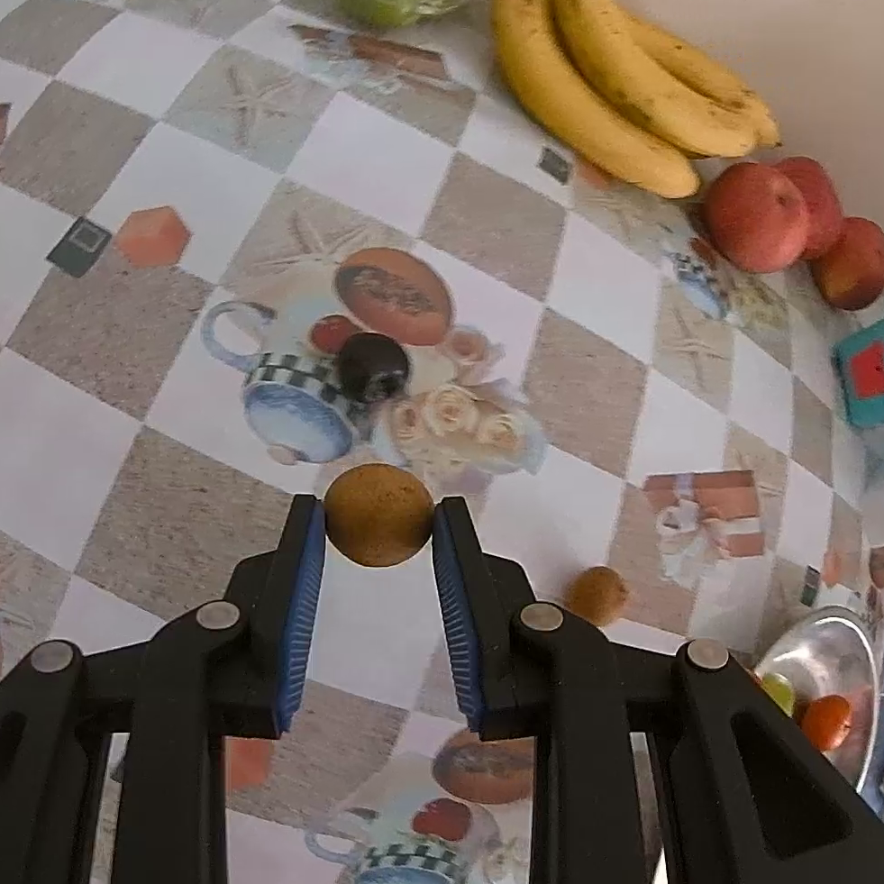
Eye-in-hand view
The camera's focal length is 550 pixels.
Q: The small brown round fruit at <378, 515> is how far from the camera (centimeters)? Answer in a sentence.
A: The depth of the small brown round fruit at <378, 515> is 12.2 centimeters.
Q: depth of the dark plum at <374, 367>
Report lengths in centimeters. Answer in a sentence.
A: Relative to the camera, the dark plum at <374, 367> sits at a depth of 19.9 centimeters.
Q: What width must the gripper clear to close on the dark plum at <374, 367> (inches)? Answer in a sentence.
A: To grasp the dark plum at <374, 367>, the gripper must open about 1.1 inches.
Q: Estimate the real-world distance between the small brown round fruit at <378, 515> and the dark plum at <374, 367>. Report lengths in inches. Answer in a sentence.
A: A straight line from the small brown round fruit at <378, 515> to the dark plum at <374, 367> would be 3.3 inches long.
